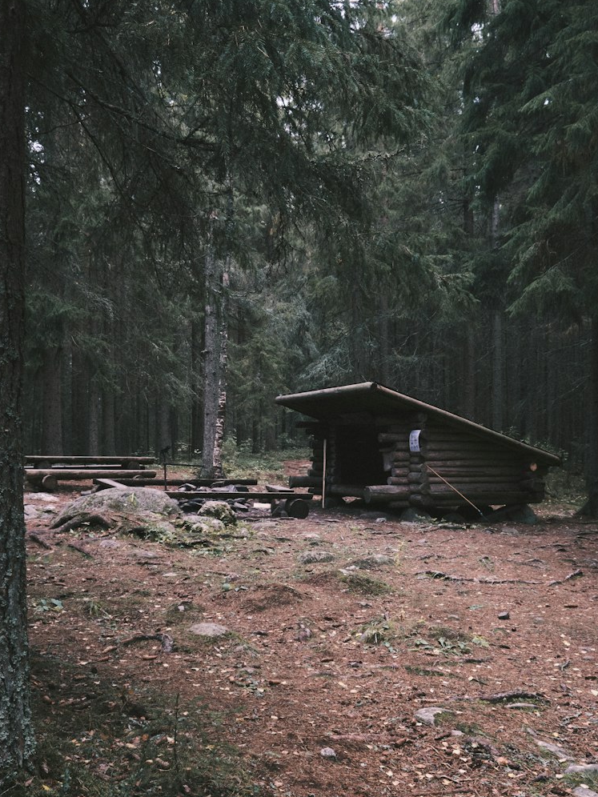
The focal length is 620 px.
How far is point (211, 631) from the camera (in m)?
5.332
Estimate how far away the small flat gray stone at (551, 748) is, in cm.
372.5
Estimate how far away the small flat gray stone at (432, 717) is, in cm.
405.5
